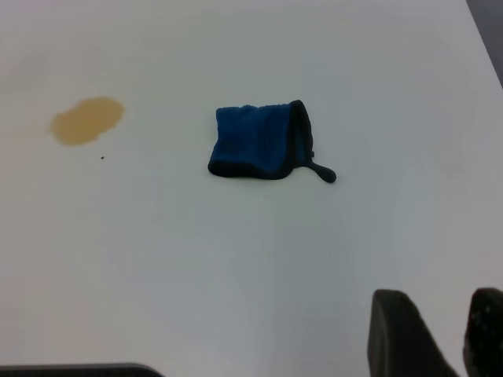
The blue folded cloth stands two centimetres high.
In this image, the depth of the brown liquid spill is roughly sixty-two centimetres.
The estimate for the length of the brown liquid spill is nine centimetres.
